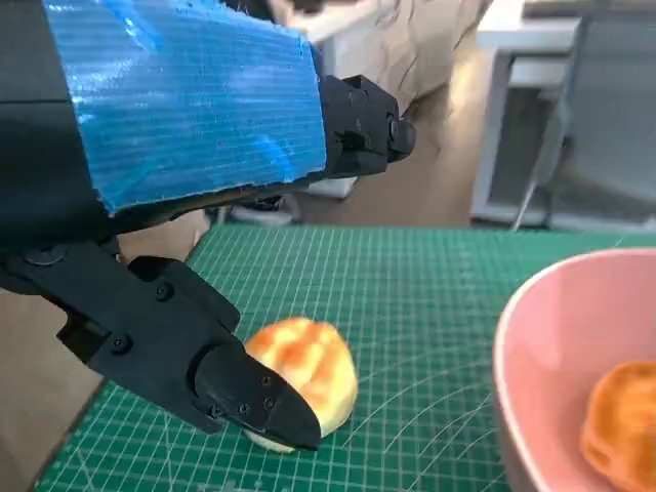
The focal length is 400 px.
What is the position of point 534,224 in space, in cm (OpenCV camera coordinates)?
(84.3, -9.6, 162.2)

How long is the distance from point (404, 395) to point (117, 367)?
0.707 feet

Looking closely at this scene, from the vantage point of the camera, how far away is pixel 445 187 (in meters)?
1.909

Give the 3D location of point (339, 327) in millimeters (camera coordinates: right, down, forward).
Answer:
(10, 60, 307)

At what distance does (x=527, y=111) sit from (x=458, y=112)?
1.489 meters

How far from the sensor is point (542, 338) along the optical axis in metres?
0.209

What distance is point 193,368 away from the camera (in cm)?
8.4

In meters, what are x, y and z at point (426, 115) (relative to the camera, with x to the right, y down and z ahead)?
(0.671, -0.892, 2.684)

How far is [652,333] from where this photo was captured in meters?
0.221

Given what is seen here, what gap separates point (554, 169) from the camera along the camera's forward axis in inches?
40.94

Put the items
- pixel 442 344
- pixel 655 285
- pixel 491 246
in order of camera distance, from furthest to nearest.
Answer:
pixel 491 246 > pixel 442 344 > pixel 655 285

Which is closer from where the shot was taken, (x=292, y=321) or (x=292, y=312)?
(x=292, y=321)

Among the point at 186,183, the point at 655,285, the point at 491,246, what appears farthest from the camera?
the point at 491,246

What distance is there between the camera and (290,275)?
36.2cm

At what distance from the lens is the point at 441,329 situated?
0.298 meters

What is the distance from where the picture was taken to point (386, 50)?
6.569 feet

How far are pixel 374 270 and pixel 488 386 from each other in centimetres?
13.8

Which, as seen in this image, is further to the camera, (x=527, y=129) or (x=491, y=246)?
(x=527, y=129)

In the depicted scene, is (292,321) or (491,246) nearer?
(292,321)

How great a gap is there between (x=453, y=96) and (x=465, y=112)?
0.298 meters

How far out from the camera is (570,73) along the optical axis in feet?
2.887

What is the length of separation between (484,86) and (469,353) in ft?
10.471

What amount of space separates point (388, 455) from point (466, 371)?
0.079 meters
